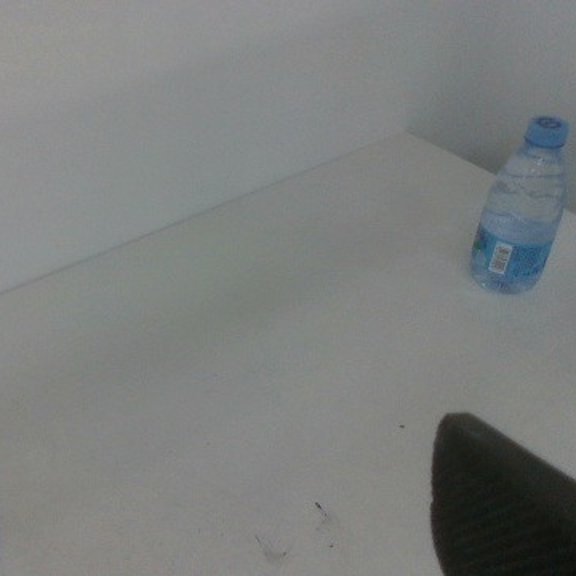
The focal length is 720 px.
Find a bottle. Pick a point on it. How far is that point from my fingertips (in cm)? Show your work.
Where the fingertips would meet: at (219, 465), depth ~ 11.9 cm
Bottle: at (520, 215), depth ~ 61.9 cm
Ahead = object depth - fingertip depth = 61.9 - 11.9 = 50.0 cm
Right of the fingertips ~ 27.2 cm
Down from the fingertips ~ -9.4 cm
Total distance = sqrt(ahead**2 + right**2 + down**2) = sqrt(50.0**2 + 27.2**2 + (-9.4)**2) = 57.7 cm
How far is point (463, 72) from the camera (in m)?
0.942
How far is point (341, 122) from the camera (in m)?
0.864
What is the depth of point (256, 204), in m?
0.819
